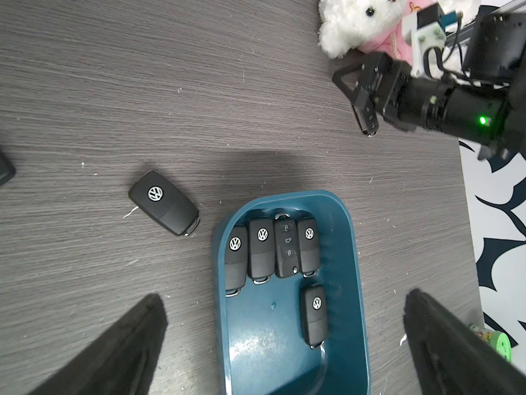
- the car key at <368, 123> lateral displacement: right: 118 mm
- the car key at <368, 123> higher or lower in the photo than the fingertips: higher
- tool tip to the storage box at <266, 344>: 247 mm
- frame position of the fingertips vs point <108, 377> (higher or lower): higher
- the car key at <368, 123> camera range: 347 mm
